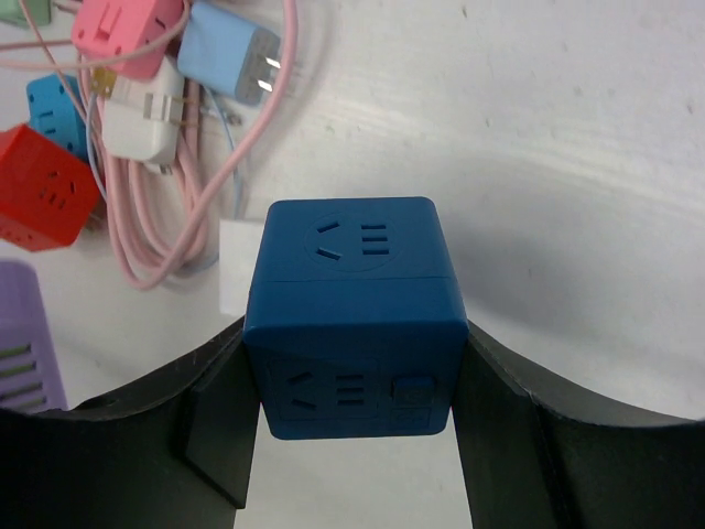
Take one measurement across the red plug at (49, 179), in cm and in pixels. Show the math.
Actual span: about 7.1 cm
Opposite edges: (49, 140), (49, 248)
Span in the image = 248 - 140 = 108 px
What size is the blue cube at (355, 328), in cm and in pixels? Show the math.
Actual span: about 7.7 cm
Opposite edges: (352, 200), (358, 437)
Span in the image = sqrt((358 - 352)^2 + (437 - 200)^2) = 237 px
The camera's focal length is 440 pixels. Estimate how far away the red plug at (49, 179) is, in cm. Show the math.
Depth = focal length * actual span / span in the image = 440 * 7.1 / 108 = 28.9 cm
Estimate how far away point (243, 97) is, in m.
0.244
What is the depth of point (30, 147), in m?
0.271
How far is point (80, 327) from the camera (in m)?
0.358
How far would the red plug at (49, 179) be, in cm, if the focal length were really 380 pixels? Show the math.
Depth = focal length * actual span / span in the image = 380 * 7.1 / 108 = 25.0 cm
